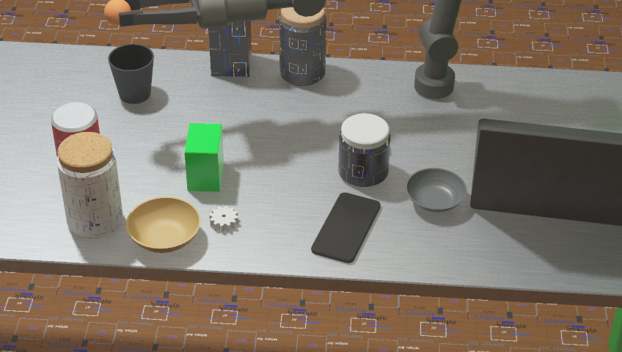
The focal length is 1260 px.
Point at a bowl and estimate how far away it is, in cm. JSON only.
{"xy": [436, 189], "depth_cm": 206.0}
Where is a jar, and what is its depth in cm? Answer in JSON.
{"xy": [302, 47], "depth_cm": 220.1}
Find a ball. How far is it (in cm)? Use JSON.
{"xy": [115, 10], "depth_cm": 198.7}
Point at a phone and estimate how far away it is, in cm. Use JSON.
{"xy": [345, 227], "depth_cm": 198.6}
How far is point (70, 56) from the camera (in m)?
2.324
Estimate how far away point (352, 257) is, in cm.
193.8
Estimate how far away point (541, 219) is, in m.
2.015
